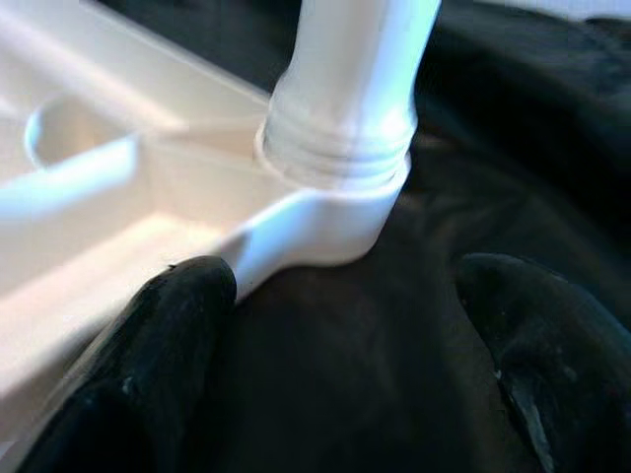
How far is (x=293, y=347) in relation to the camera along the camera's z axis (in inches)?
4.41

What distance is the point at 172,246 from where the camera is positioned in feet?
0.451

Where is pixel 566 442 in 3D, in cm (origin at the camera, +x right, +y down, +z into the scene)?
(4.0, 3.3, 6.3)

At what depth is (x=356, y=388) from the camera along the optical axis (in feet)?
0.348

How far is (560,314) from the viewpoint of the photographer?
68 millimetres

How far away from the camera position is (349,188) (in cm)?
12.4

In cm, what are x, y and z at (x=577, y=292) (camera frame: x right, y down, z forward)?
(4.7, 1.1, 7.1)

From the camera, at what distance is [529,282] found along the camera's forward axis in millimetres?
77

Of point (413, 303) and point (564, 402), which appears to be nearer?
point (564, 402)

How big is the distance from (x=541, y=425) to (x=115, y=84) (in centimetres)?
22.5

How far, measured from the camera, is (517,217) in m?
0.169

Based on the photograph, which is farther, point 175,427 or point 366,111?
point 366,111

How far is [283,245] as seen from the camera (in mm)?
124

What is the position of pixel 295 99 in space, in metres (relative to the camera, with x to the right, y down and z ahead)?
(-0.006, -0.039, 0.116)

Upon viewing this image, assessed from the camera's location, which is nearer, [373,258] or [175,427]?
[175,427]

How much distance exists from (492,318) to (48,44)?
25.9cm

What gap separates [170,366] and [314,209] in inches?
2.64

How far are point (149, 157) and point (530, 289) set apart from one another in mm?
125

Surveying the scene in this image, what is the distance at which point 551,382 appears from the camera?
0.066m

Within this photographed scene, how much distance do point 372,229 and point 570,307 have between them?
75 millimetres
